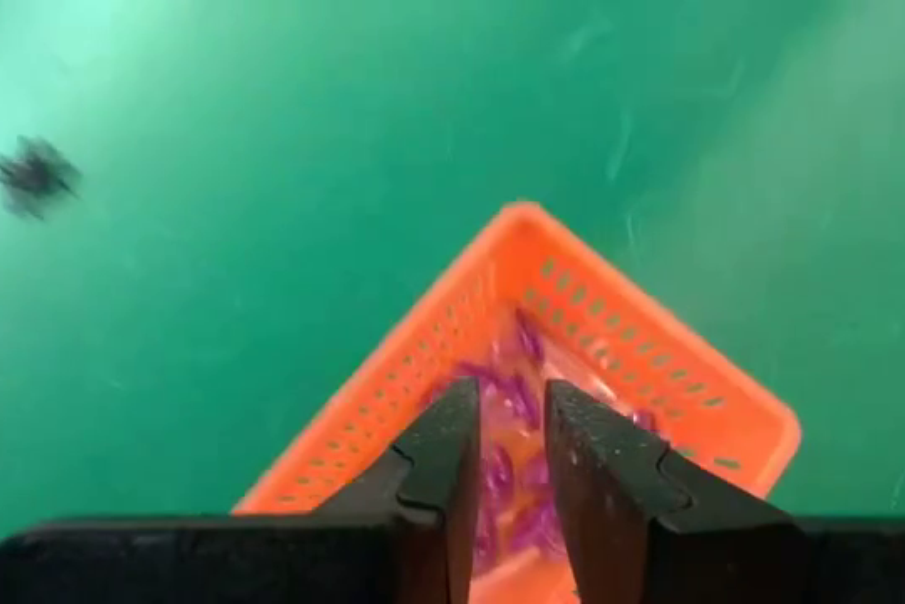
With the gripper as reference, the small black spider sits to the left.
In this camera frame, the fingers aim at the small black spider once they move up.
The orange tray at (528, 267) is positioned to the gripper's right.
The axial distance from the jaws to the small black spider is fourteen centimetres.
